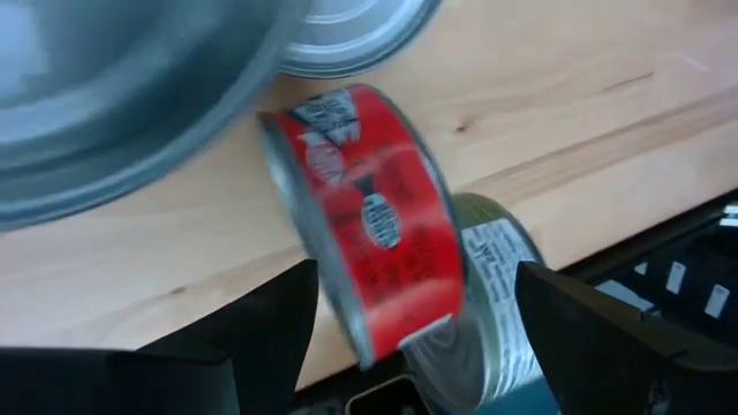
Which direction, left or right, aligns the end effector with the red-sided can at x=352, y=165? Left
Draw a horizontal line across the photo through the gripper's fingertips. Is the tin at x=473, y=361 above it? No
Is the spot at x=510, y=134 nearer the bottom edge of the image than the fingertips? No
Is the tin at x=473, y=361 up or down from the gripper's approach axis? Down
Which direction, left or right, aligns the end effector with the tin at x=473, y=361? Right
